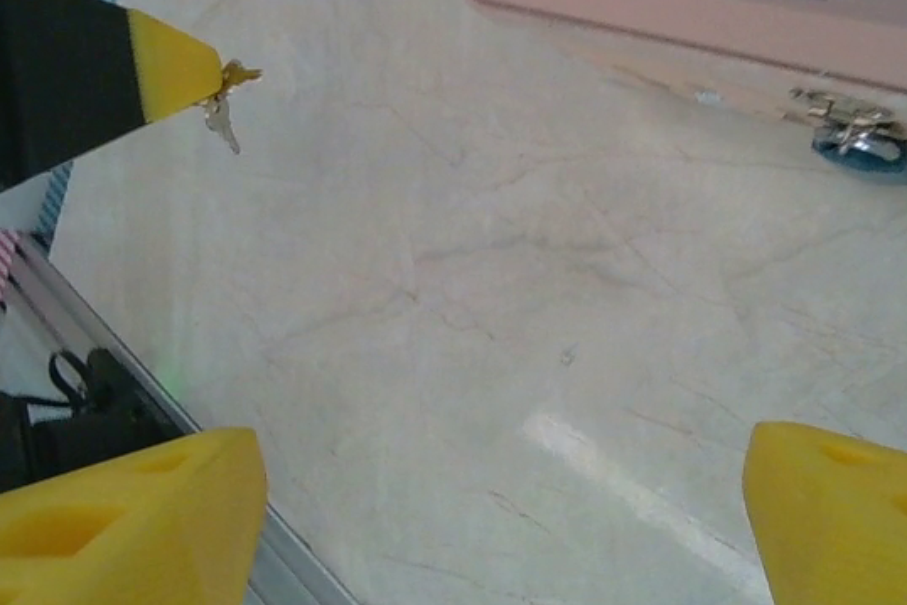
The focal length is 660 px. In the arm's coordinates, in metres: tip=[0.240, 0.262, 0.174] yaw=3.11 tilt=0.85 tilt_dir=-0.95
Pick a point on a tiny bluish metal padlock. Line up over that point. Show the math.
Tiny bluish metal padlock: at (862, 137)
Where the gripper would land: (774, 383)
Error right in the picture ≈ 0.039 m
Error up in the picture ≈ 0.065 m
Picture right, in the arm's axes = (cos(yaw), sin(yaw)) = (cos(3.11), sin(3.11)) = (-1.000, 0.032)
Picture up, in the arm's axes = (-sin(yaw), cos(yaw)) = (-0.032, -1.000)
Move = error right × picture right + error up × picture up = 0.039 × (-1.000, 0.032) + 0.065 × (-0.032, -1.000) = (-0.041, -0.064) m
Target = tip + move = (0.240, 0.262) + (-0.041, -0.064) = (0.199, 0.198) m
Length of the move = √((-0.041)² + (-0.064)²) = 0.076 m
Lined up before moving (within 0.02 m)? 0.076 ≥ 0.02, so no
